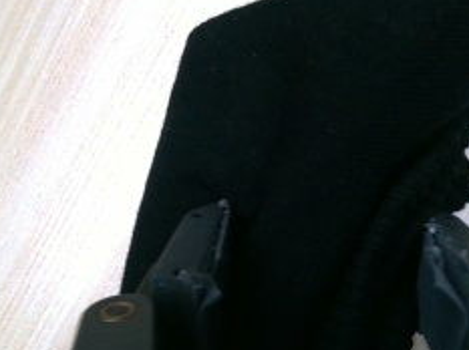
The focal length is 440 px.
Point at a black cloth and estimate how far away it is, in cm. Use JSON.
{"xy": [329, 101], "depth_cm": 9.4}
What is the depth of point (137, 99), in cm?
13.6
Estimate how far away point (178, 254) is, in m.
0.079
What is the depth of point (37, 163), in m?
0.141
